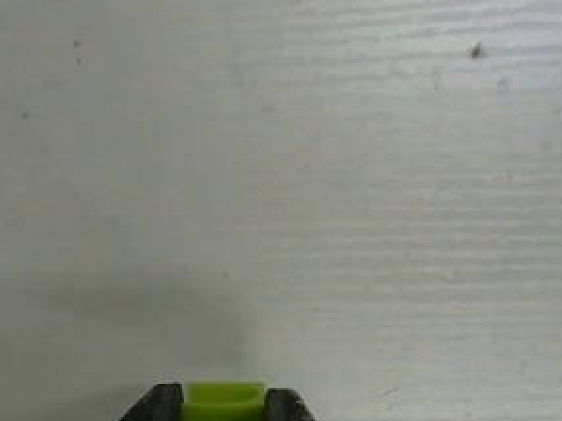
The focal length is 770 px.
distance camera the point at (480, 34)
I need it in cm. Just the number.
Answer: 16.3
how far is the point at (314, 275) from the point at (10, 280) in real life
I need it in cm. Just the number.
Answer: 6.5
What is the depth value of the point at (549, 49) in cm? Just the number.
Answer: 16.3
